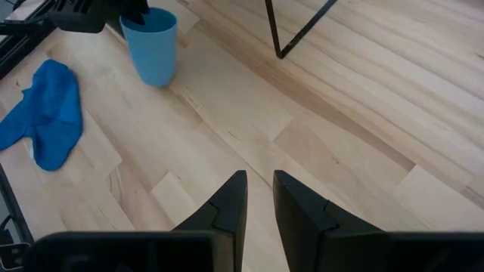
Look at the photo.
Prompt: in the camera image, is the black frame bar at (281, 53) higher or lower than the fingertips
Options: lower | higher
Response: higher

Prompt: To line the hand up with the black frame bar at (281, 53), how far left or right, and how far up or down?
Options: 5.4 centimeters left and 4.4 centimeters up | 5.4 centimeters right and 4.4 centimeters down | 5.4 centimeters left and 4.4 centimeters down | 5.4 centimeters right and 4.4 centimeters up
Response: 5.4 centimeters right and 4.4 centimeters up

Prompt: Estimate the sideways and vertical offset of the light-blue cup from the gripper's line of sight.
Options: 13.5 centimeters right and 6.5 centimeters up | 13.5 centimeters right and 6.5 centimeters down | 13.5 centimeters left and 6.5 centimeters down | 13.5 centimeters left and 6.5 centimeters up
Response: 13.5 centimeters left and 6.5 centimeters up

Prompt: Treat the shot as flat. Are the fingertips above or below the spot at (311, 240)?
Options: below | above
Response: above

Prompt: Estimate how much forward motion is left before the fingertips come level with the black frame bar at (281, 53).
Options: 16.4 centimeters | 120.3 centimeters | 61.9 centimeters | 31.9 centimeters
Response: 31.9 centimeters

